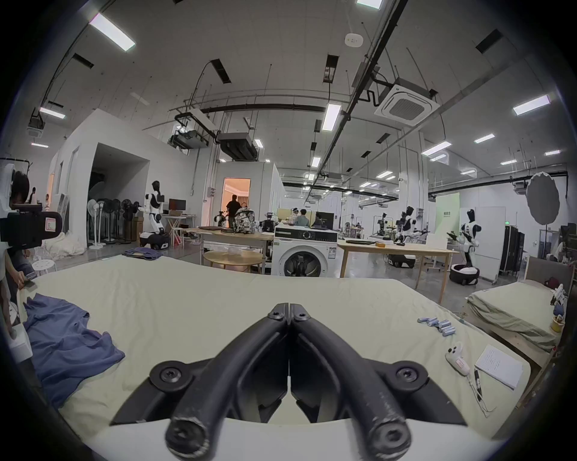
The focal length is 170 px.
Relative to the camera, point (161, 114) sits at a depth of fifteen feet.
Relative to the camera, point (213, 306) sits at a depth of two feet.
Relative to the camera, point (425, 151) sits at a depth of twelve feet.
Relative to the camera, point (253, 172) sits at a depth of twenty-one feet.
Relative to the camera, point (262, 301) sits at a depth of two feet.
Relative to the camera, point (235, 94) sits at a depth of fifteen feet.
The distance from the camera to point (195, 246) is fourteen feet.
